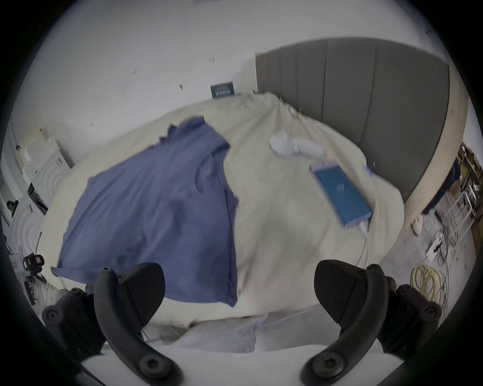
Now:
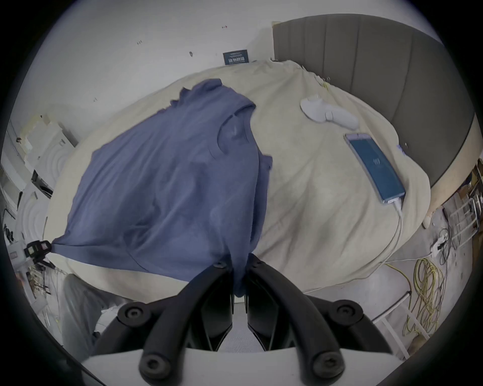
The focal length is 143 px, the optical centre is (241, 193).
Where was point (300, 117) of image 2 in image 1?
[269, 154]
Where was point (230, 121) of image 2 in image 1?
[207, 162]
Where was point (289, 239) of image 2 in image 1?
[248, 265]
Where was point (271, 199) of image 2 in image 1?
[234, 232]
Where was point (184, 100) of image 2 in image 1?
[171, 138]
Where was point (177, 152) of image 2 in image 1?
[162, 190]
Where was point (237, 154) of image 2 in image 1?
[209, 193]
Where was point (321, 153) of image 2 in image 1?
[283, 187]
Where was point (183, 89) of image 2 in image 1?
[171, 126]
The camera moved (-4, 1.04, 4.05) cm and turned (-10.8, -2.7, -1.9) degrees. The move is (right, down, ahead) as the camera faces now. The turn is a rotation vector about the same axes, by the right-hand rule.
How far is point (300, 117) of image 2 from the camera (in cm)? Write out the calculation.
Same point in image 1: (269, 154)
Lens distortion: too large to triangulate
Depth by eye ~ 25.1 cm
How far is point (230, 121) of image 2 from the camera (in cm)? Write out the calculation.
Same point in image 1: (207, 162)
Lens distortion: too large to triangulate
Depth by eye ~ 26.6 cm
